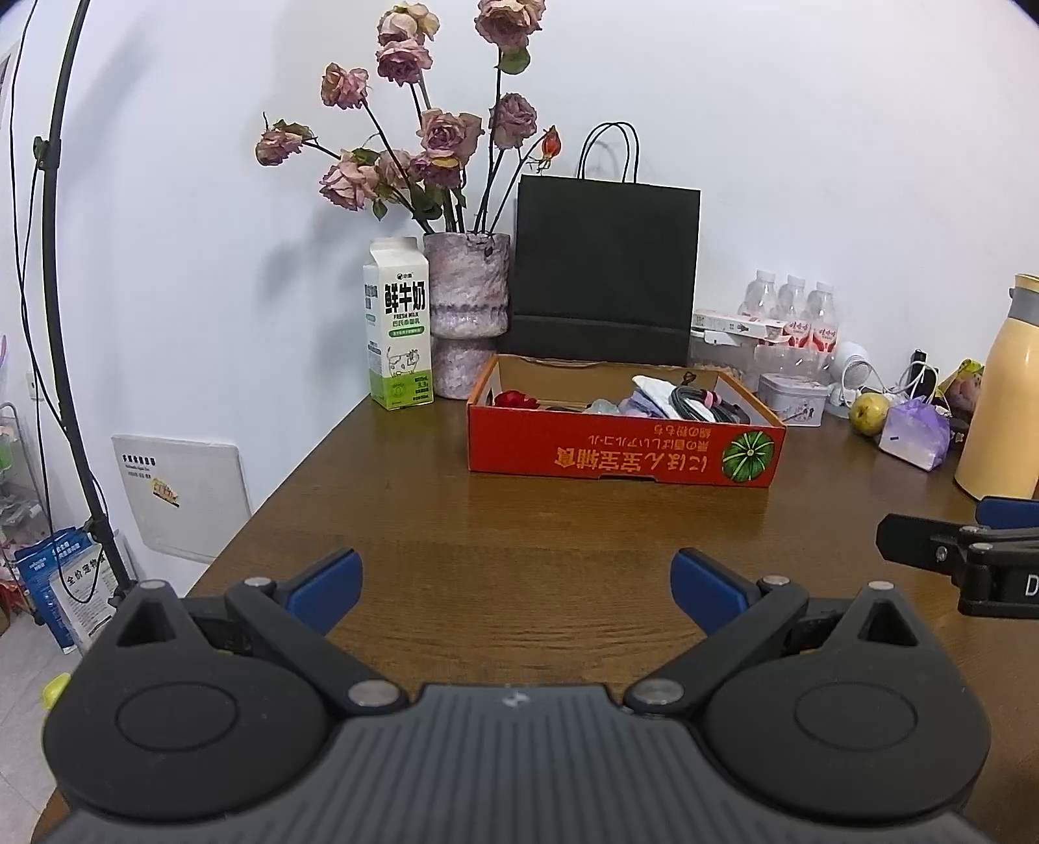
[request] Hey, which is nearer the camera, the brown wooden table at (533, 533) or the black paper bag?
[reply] brown wooden table
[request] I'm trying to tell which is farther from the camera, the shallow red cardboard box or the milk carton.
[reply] milk carton
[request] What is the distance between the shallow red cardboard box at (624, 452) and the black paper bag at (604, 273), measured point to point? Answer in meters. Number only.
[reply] 0.291
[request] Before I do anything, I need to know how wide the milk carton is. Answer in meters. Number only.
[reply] 0.089
